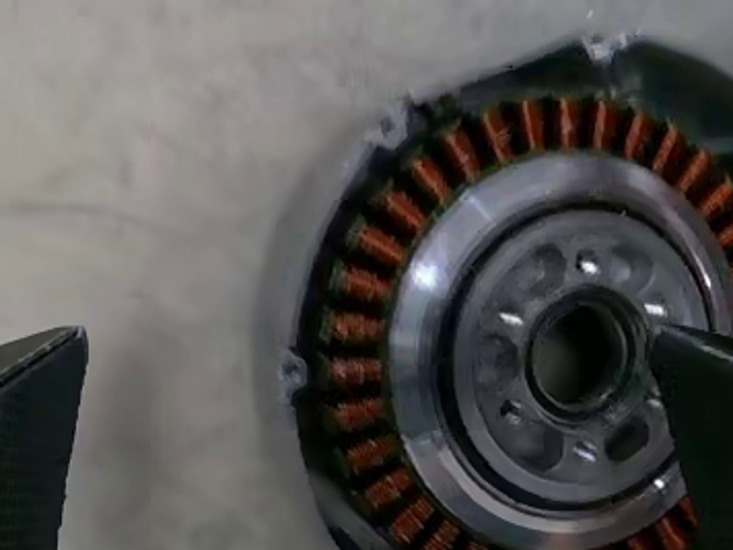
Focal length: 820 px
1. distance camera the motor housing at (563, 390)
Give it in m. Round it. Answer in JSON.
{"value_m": 0.12}
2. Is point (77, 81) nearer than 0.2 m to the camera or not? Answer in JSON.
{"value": true}
